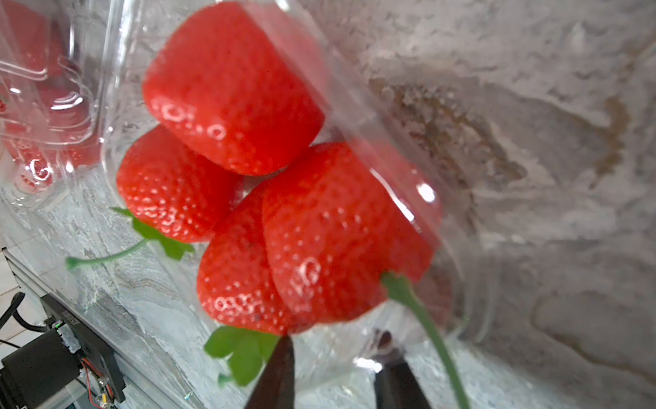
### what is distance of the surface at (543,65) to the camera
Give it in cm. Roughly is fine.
approximately 6 centimetres

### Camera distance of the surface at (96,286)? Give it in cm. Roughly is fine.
approximately 32 centimetres

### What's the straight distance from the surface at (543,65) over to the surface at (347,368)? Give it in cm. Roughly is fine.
approximately 12 centimetres

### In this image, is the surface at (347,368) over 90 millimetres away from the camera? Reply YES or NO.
YES

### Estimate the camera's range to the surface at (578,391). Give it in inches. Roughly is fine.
approximately 3 inches

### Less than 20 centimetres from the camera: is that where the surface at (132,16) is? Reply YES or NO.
YES

